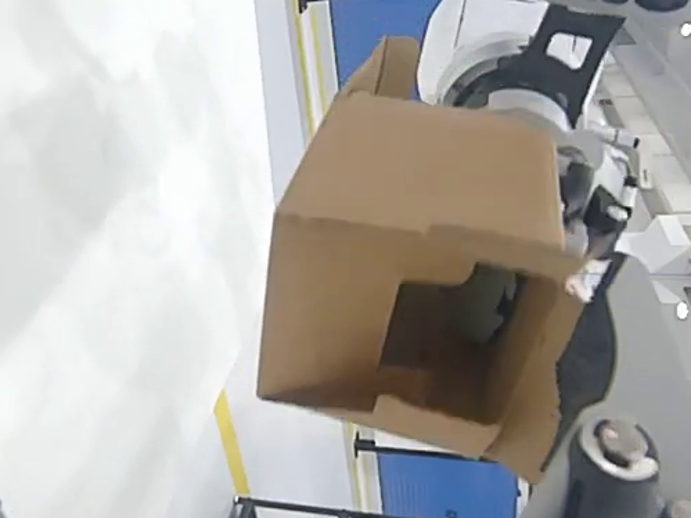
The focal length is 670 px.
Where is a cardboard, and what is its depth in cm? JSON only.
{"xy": [407, 194], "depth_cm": 19.4}
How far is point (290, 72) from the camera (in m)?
3.190
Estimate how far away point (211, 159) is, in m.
0.605
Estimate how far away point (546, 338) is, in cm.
18.5
